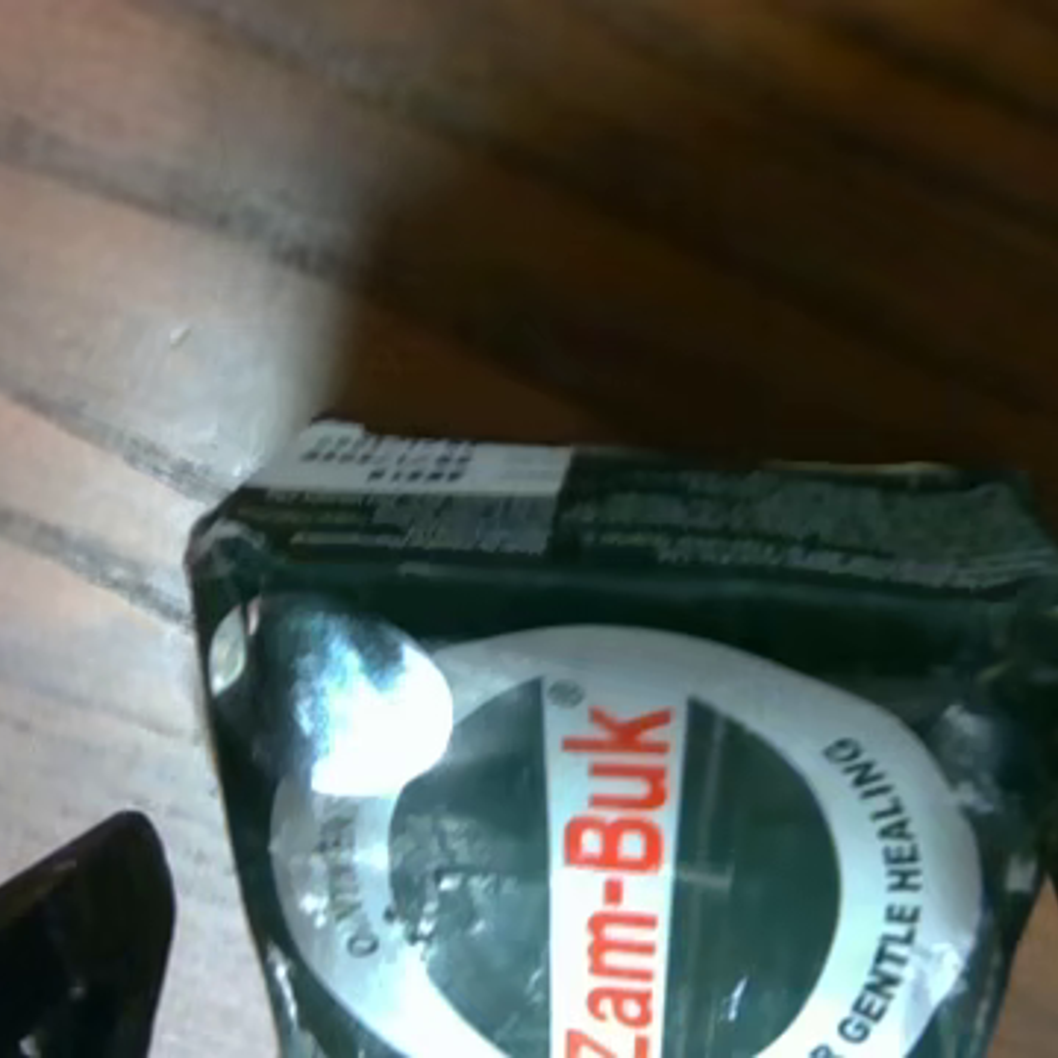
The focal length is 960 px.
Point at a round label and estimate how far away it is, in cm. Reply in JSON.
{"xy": [668, 868], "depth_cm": 7.2}
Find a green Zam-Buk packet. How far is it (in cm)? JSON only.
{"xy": [648, 703], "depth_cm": 6.5}
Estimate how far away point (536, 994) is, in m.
0.08
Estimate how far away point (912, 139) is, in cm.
7.1
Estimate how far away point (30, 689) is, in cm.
10.4
